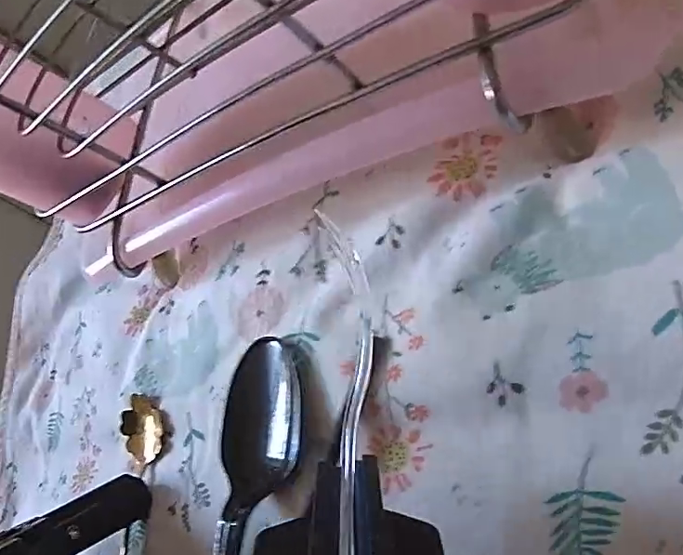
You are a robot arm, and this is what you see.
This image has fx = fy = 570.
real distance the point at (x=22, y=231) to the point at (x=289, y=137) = 96.4 cm.
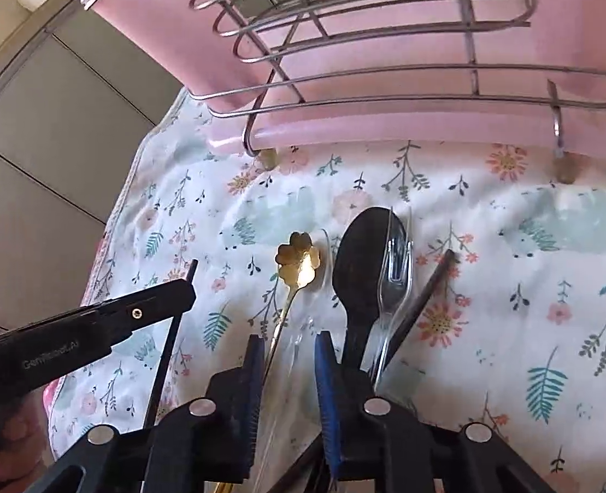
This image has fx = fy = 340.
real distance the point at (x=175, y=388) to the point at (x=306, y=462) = 9.5 cm.
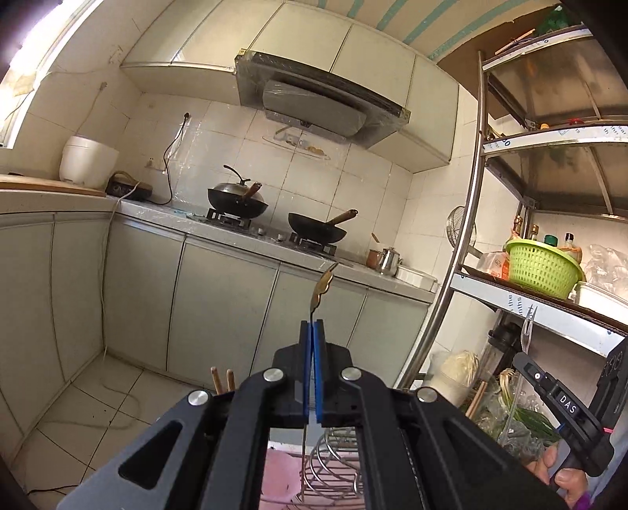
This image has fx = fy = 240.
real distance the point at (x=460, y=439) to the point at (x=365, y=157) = 168.4 cm.
